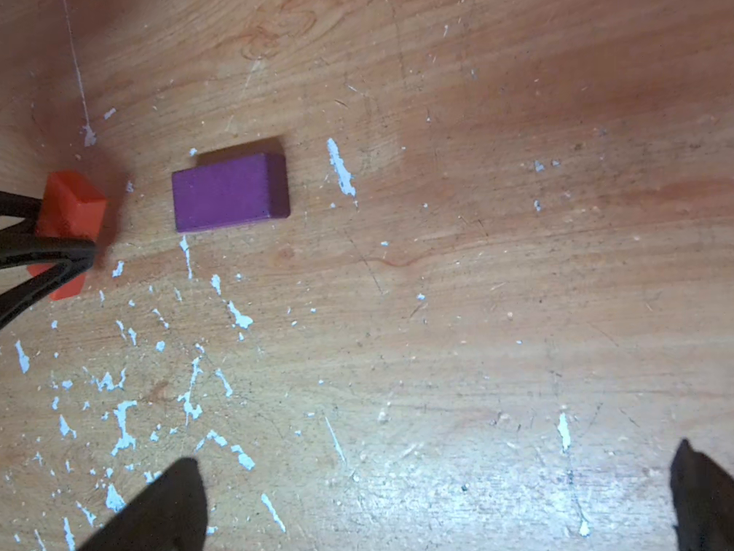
Does the purple block located at column 229, row 193 fit in 2.3 inches of space side to side? Yes or no? Yes
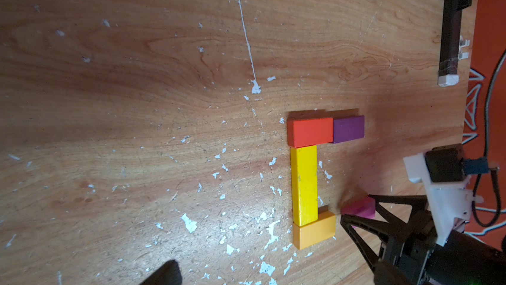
Does the orange block located at column 307, row 132 fit in 2 inches of space side to side? Yes or no? Yes
